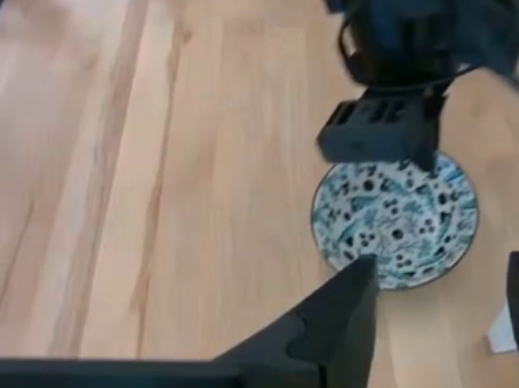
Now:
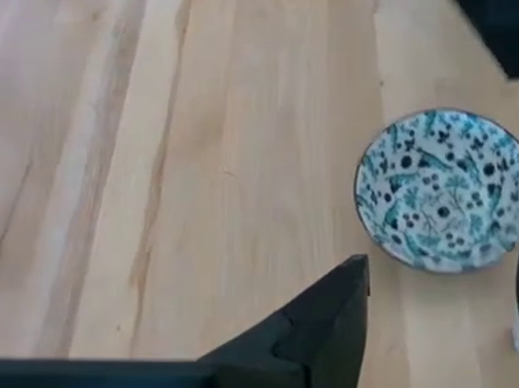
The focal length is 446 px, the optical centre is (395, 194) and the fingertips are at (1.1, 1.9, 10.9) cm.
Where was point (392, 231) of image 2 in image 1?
[346, 247]
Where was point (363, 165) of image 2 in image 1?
[323, 185]
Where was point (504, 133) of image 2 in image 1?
[455, 167]
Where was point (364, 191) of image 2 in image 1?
[322, 209]
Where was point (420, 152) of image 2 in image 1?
[382, 178]
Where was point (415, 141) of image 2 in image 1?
[377, 167]
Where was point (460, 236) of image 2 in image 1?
[409, 258]
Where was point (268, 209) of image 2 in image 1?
[256, 234]
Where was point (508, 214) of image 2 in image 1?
[452, 242]
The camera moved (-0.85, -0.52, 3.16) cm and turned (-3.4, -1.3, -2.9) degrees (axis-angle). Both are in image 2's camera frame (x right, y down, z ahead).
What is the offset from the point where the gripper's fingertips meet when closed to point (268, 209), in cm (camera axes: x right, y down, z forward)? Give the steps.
Match in image 1: (256, 234)
Lens distortion: small
With the camera's turn undone = (256, 234) rotated by (3.4, 1.3, 2.9) degrees = (266, 201)
Disparity in y = 201 − 209 = -8 px, too small to triangulate
Estimated depth ≈ 34.6 cm
Right of the camera = (x − centre x) × depth / focal length = (268 − 395) × 34.6 / 446 = -9.9 cm
Down from the camera = (y − centre y) × depth / focal length = (209 − 194) × 34.6 / 446 = 1.2 cm
Offset = (right, down, depth) − fingertips = (-9.9, 1.2, 34.6) − (1.1, 1.9, 10.9) = (-11.0, -0.7, 23.7) cm
If I closed now, would that point be between the fingertips? no
